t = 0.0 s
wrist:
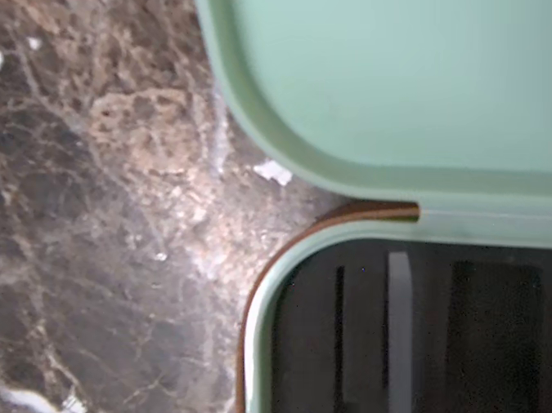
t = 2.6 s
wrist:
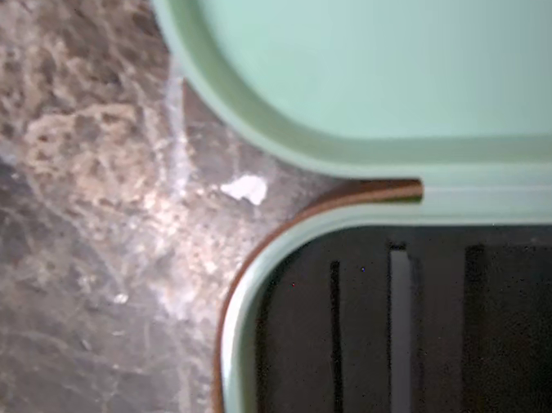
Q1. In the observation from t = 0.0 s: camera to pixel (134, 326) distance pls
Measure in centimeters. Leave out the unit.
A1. 14.0

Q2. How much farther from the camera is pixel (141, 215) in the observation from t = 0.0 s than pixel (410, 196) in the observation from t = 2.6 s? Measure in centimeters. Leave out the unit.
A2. 3.8

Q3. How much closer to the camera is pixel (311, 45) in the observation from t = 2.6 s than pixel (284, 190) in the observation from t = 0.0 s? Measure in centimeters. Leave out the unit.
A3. 2.5

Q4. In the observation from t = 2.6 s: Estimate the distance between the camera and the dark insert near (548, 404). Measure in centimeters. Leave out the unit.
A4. 9.8

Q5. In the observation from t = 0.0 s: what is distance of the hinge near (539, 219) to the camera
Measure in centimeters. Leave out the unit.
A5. 10.2

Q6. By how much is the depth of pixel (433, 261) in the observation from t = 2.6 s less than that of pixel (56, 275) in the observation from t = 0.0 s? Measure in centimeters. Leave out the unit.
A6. 4.4

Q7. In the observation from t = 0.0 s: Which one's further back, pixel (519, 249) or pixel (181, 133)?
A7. pixel (181, 133)

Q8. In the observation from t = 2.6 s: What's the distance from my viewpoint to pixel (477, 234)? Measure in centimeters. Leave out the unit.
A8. 9.6

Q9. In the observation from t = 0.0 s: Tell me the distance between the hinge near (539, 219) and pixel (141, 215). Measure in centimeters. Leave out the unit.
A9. 8.8

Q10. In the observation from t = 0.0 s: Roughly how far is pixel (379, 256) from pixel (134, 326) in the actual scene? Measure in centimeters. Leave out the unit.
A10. 6.1

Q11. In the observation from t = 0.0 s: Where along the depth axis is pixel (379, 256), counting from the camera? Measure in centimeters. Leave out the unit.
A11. 11.6

